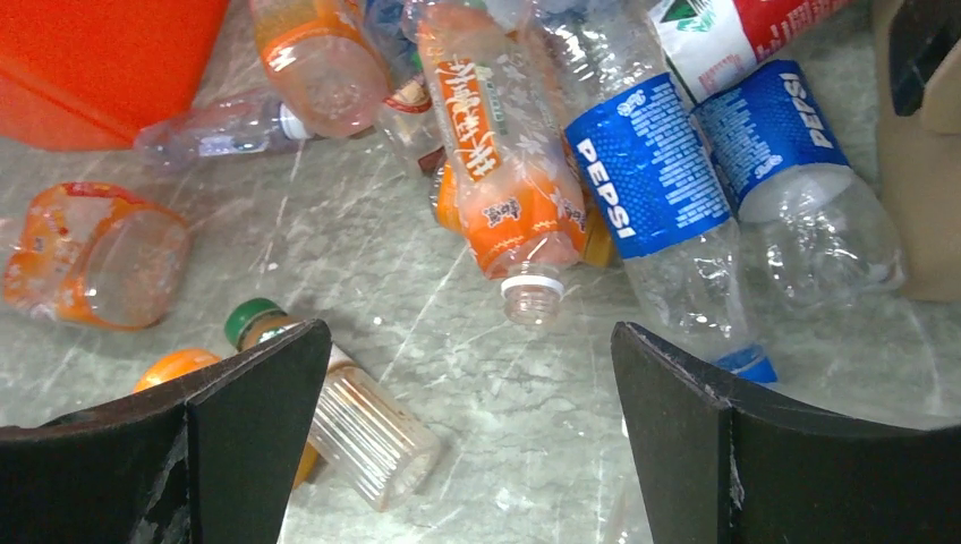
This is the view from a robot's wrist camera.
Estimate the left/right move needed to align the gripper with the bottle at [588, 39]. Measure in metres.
About 0.062m to the right.

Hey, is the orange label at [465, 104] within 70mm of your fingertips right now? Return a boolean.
False

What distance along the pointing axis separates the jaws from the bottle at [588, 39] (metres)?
Roughly 0.203m.

